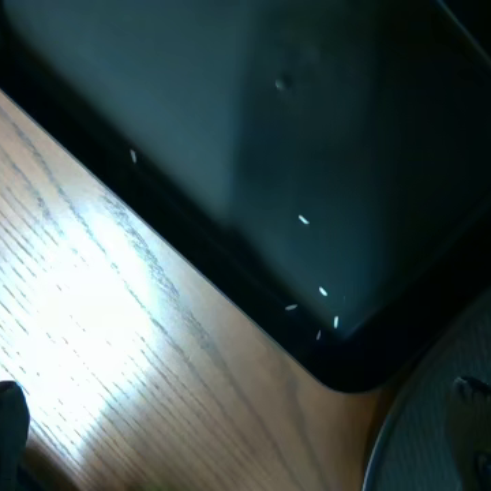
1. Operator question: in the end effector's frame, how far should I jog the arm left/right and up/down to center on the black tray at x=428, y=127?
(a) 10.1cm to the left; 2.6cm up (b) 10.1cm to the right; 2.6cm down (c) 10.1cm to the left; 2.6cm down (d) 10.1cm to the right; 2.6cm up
d
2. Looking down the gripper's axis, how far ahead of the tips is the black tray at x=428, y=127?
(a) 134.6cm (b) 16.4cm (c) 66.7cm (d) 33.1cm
b
